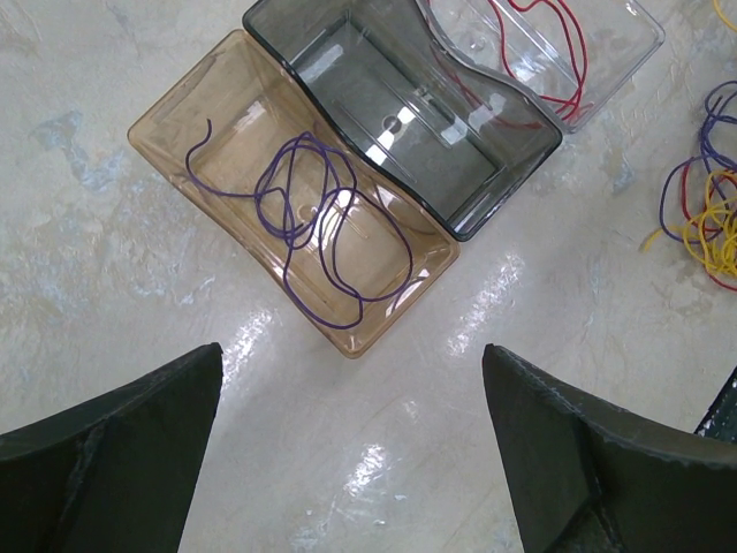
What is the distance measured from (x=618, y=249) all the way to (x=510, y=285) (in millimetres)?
79

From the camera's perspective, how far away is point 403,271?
0.291 meters

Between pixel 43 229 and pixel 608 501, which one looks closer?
pixel 608 501

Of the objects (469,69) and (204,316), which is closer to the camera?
(469,69)

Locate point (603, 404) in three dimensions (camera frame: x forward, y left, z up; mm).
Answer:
(94, -48, -26)

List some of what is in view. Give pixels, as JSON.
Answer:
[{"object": "amber see-through plastic tray", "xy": [220, 93]}, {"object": "clear plastic tray", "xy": [622, 47]}, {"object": "thin red wire", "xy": [577, 60]}, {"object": "loosely coiled purple wire", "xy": [347, 196]}, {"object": "smoke-grey see-through tray", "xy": [347, 69]}]

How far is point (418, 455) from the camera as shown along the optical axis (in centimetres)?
29.1

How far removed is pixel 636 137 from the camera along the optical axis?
303 millimetres

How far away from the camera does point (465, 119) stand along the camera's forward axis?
29.6cm

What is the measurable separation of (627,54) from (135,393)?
35.3 cm

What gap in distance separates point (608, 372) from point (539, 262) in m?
0.088

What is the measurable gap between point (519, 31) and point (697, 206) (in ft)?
0.558

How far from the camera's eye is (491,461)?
29.3 cm

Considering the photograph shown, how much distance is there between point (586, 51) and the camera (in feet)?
0.990

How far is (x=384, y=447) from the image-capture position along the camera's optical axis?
289 millimetres

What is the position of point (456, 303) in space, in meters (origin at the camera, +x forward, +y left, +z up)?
(0.294, -0.053, -0.015)

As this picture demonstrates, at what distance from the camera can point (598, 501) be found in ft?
0.245
